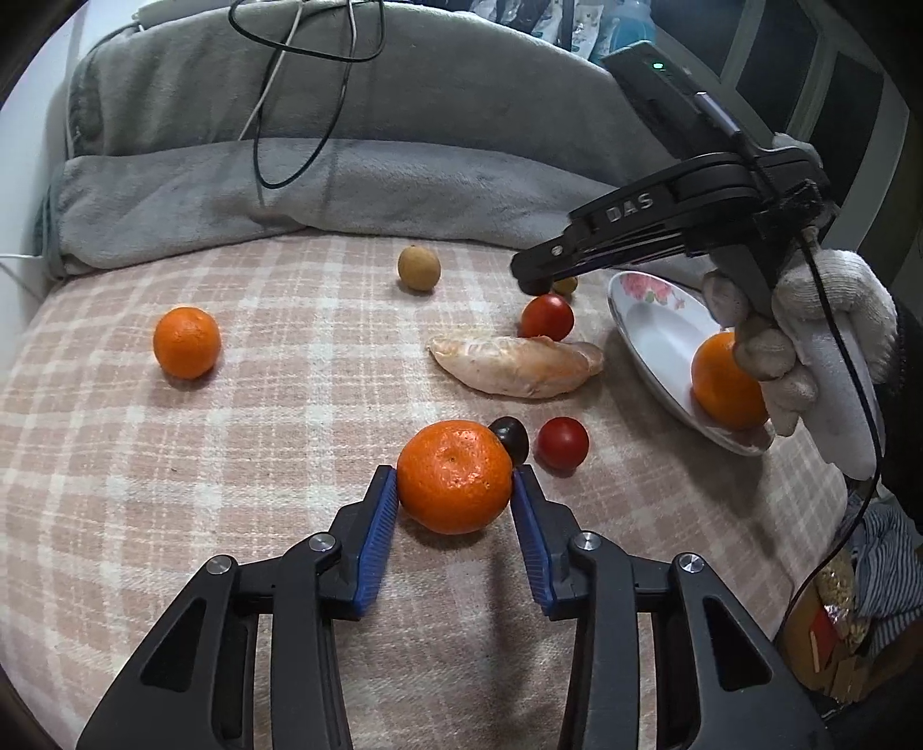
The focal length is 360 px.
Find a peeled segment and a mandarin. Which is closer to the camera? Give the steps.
Peeled segment: pixel (505, 366), depth ≈ 16.6 cm
Mandarin: pixel (453, 467), depth ≈ 11.1 cm
Compare the depths: 11.1 < 16.6
Closer to the camera: mandarin
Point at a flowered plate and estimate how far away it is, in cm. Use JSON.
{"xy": [661, 323], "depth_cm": 26.5}
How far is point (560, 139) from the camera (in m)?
0.268
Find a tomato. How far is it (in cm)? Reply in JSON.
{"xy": [546, 316], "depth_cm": 20.3}
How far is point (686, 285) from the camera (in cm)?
38.0
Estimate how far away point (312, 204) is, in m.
0.220
